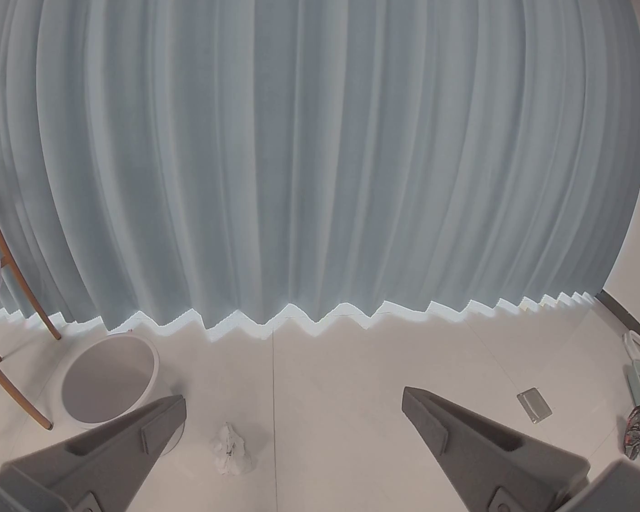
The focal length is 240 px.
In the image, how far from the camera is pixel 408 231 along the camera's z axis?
67.4cm

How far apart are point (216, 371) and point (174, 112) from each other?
66.6 centimetres

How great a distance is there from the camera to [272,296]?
720 mm

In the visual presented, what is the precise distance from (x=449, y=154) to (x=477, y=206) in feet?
0.65

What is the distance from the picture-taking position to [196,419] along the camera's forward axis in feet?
1.44

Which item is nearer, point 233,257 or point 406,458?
point 406,458

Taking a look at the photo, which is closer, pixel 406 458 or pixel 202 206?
pixel 406 458

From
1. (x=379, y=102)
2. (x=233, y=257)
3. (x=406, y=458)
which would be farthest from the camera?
(x=233, y=257)

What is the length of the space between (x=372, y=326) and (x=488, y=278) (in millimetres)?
499

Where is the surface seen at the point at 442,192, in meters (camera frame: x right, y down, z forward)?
(0.349, -0.184, 0.631)

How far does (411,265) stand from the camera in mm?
752

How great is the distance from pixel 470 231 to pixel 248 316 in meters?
0.79

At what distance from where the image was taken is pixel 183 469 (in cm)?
33.0

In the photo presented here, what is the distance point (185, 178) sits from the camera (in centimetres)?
50.8

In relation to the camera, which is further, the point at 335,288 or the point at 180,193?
the point at 335,288

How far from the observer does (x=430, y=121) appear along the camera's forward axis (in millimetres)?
527

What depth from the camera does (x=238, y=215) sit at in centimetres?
61.1

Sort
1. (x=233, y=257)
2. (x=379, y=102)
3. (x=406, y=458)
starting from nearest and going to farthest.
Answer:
(x=406, y=458) < (x=379, y=102) < (x=233, y=257)

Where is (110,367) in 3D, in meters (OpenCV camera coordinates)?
(-0.483, 0.246, 0.380)

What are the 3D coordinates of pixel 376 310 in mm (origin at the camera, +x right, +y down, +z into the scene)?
(200, 186, 807)

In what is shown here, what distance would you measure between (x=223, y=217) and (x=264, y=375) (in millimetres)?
454

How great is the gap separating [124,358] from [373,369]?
0.65 meters

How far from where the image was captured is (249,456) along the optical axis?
38.7 cm
